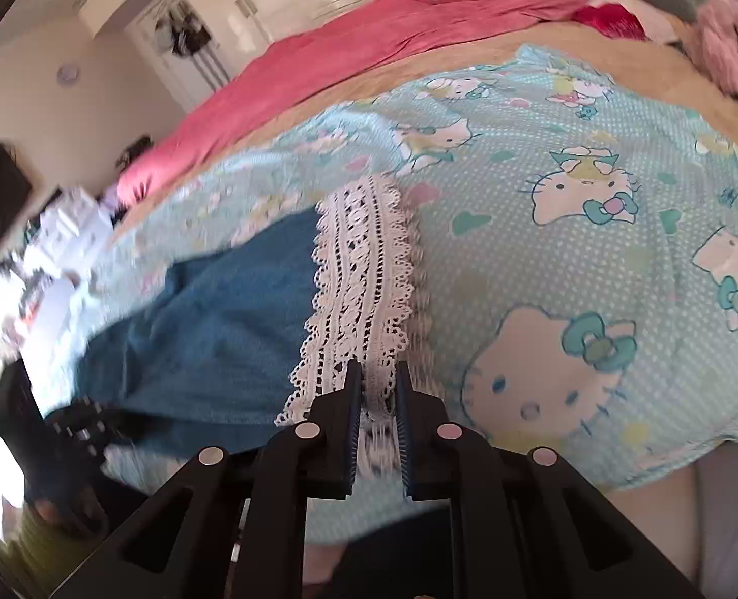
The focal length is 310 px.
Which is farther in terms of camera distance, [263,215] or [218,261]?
[263,215]

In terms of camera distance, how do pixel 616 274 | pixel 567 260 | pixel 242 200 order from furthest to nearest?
pixel 242 200, pixel 567 260, pixel 616 274

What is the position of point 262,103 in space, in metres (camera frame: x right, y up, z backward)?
(-0.274, 0.495, -0.646)

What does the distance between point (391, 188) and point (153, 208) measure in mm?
802

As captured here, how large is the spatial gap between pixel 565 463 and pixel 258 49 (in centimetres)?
297.8

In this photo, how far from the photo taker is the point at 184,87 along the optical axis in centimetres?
237.7

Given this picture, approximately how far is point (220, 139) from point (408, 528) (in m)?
0.892

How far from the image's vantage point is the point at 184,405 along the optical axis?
21.3 centimetres

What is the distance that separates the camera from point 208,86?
2.457 m

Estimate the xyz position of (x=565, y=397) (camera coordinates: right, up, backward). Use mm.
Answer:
(92, -46, -120)

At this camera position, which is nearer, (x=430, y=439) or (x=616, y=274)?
(x=430, y=439)

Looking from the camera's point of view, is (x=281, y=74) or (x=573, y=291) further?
(x=281, y=74)

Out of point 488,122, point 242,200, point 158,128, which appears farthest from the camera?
point 158,128

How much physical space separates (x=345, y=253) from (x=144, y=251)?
55.8 cm

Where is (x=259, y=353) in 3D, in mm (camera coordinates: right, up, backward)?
(-76, -37, -205)

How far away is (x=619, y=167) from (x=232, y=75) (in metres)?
3.575

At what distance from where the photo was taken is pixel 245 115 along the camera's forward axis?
0.659 m

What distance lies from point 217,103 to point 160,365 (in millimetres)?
835

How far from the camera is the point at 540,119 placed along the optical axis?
253mm

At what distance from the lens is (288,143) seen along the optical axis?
0.474m

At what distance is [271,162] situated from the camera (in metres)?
0.449

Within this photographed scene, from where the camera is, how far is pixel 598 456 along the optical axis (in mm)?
100

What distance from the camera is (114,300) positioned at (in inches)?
18.87
